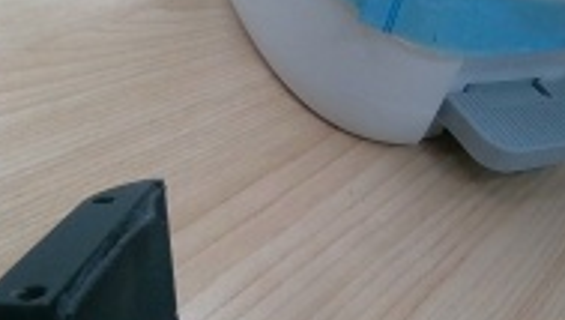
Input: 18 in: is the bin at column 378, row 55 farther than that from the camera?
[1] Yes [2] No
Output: [2] No
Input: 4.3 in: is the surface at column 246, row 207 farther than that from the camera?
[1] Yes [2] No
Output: [1] Yes
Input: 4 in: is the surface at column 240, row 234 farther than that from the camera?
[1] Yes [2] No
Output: [1] Yes
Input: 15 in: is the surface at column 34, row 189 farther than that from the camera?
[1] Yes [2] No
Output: [2] No
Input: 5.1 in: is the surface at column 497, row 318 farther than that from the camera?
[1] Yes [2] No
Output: [1] Yes
